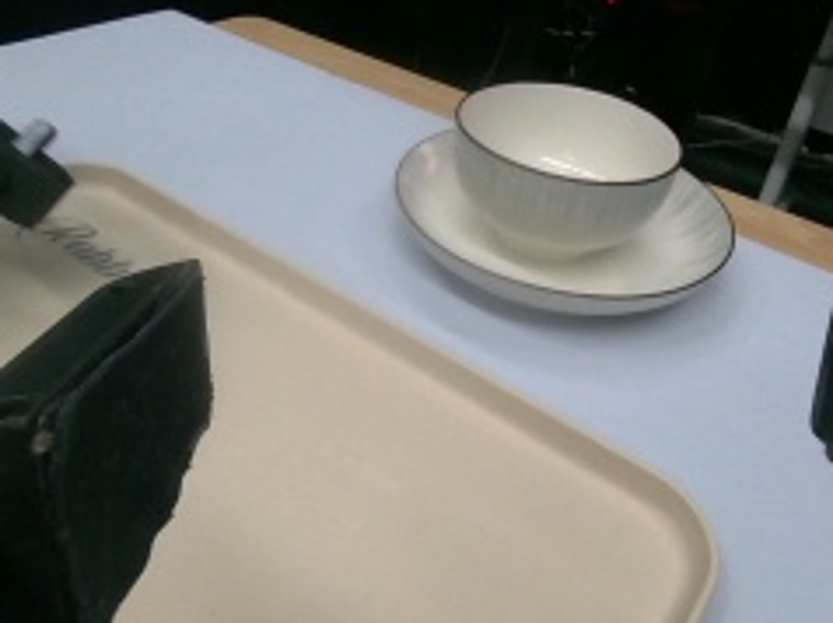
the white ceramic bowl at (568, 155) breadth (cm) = 10.9
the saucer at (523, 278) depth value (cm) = 37.7
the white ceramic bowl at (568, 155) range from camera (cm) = 42.3
